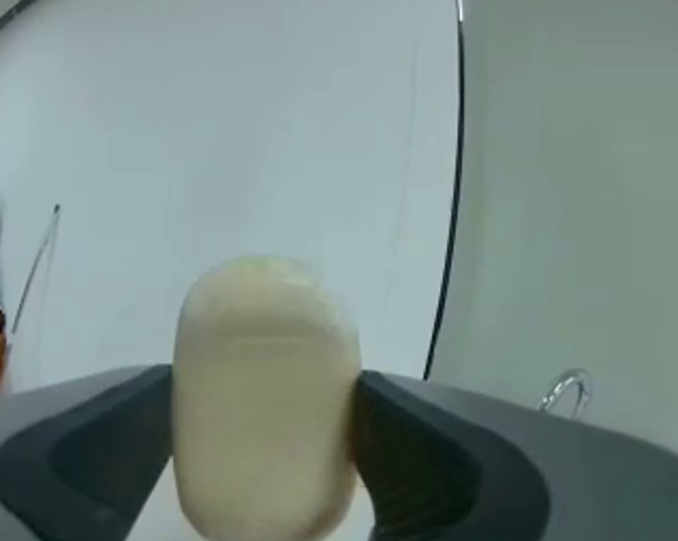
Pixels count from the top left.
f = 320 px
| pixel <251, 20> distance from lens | 28.5 inches. |
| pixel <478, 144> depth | 29.4 inches. |
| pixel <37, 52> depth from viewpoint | 41.5 inches. |
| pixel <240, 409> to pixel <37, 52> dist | 89.4 inches. |
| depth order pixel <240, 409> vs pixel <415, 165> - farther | Pixel <415, 165>. |
